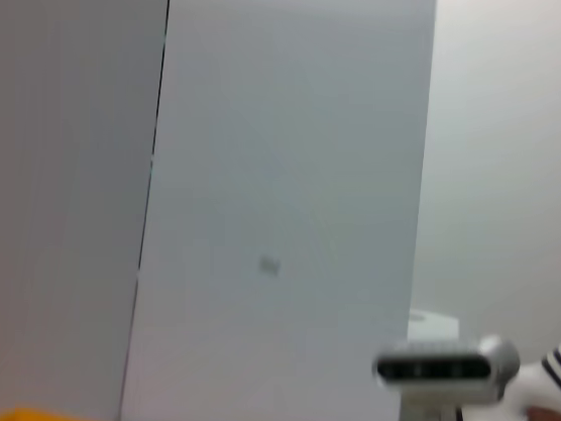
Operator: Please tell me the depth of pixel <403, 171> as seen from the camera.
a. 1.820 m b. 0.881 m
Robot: b.
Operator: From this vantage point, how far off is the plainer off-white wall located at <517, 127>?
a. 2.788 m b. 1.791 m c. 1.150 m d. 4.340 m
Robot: a.
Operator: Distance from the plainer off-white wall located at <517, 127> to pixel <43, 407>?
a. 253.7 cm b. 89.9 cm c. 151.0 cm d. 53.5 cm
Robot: a.
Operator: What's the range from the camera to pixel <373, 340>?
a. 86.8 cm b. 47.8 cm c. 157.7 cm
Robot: a.
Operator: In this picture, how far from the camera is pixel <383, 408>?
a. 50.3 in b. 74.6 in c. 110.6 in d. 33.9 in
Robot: d.
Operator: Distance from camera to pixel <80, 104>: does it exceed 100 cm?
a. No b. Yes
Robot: a.
